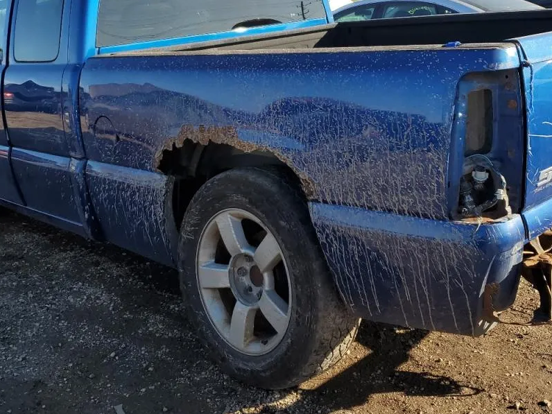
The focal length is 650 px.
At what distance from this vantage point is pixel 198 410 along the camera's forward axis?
284 cm

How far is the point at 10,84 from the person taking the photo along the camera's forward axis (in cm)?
405

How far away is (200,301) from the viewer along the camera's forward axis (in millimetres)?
3086

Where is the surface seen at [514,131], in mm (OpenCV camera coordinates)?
(754, -239, 2008)

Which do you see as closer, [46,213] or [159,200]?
[159,200]

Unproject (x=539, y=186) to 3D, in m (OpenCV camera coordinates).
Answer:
(0.88, -0.07, 2.12)

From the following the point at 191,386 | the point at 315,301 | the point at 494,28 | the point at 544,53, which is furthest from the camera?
the point at 494,28

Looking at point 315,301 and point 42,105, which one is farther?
point 42,105

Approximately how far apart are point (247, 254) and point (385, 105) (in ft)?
3.22

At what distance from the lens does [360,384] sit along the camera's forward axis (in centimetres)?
289

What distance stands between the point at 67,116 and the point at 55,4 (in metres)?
0.70

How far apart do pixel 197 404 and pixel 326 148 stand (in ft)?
4.26

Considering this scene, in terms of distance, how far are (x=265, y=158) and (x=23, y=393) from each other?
5.11 ft

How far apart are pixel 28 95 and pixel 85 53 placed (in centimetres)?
60

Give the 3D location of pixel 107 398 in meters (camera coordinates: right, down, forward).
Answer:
(-0.75, 0.85, 2.98)

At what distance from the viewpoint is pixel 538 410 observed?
2.60m

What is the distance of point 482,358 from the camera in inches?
118

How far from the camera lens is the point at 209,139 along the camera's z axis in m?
2.83

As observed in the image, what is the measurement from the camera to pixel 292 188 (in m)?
2.59

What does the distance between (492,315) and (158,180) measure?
1713 millimetres

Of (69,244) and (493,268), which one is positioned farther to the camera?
(69,244)

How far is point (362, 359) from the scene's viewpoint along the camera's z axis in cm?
307

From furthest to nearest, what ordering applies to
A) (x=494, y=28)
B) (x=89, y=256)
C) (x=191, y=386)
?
(x=89, y=256) → (x=494, y=28) → (x=191, y=386)
